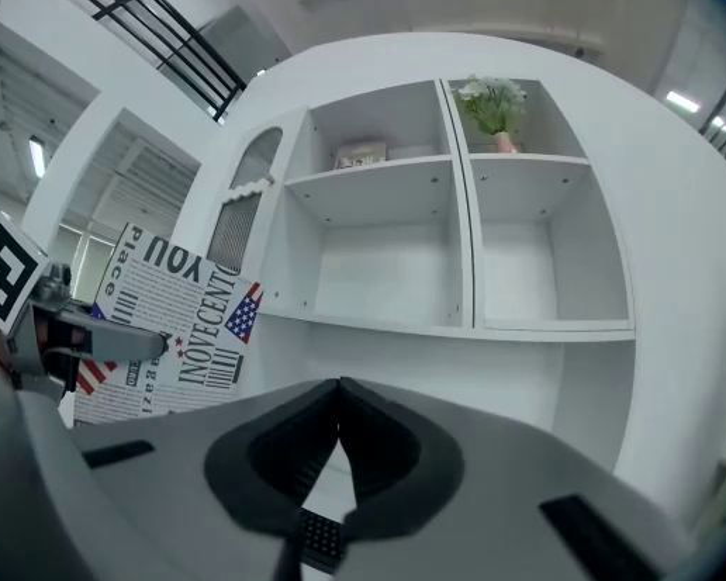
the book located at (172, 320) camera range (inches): 6
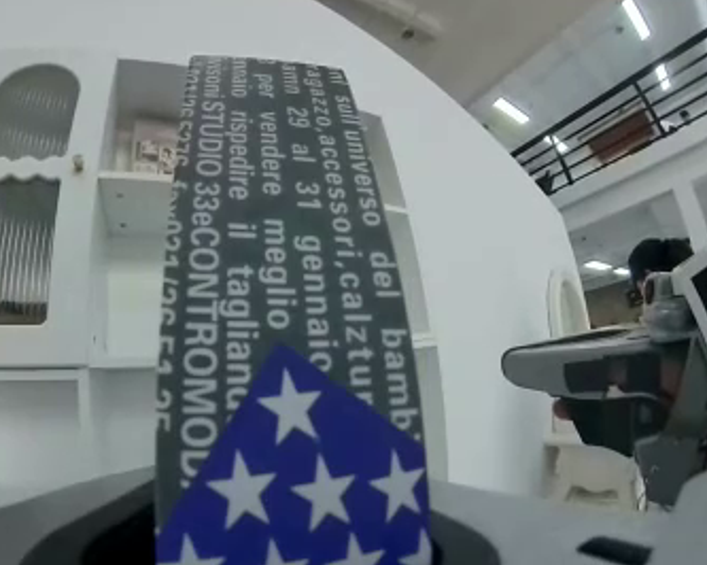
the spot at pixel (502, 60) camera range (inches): 169
